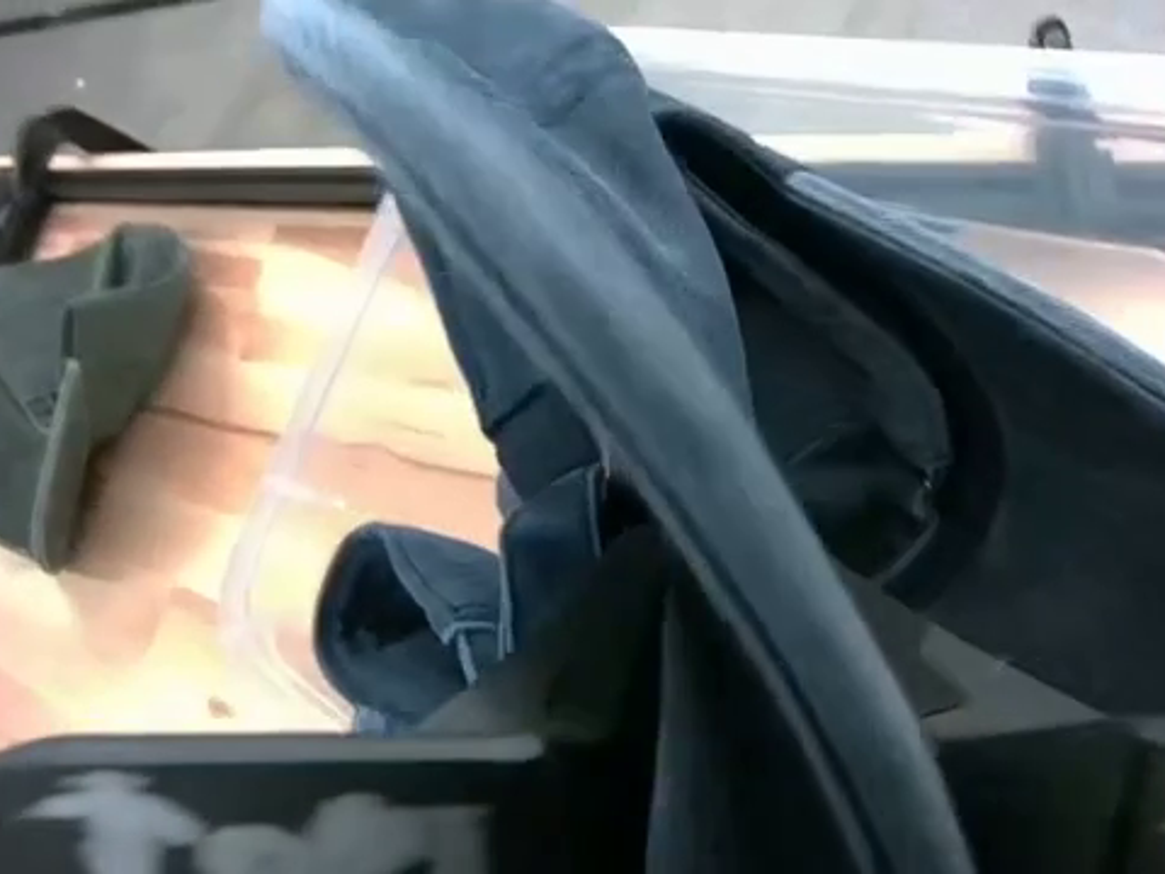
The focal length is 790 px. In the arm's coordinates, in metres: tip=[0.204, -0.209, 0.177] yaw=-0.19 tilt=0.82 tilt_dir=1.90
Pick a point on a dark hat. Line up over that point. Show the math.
Dark hat: pixel (69, 319)
Spot straight below the gripper: (934, 642)
Error right in the image ≈ -0.403 m
Error up in the image ≈ 0.171 m
Image right, in the arm's axes = (cos(yaw), sin(yaw)) = (cos(-0.19), sin(-0.19)) = (0.982, -0.189)
Image up, in the arm's axes = (-sin(yaw), cos(yaw)) = (0.189, 0.982)
Move = error right * image right + error up * image up = -0.403 * (0.982, -0.189) + 0.171 * (0.189, 0.982) = (-0.363, 0.244) m
New position = tip + move = (0.204, -0.209) + (-0.363, 0.244) = (-0.159, 0.035) m
Distance to move = sqrt((-0.363)^2 + 0.244^2) = 0.437 m
Lined up to begin with (within 0.02 m)? 0.437 >= 0.02, so no
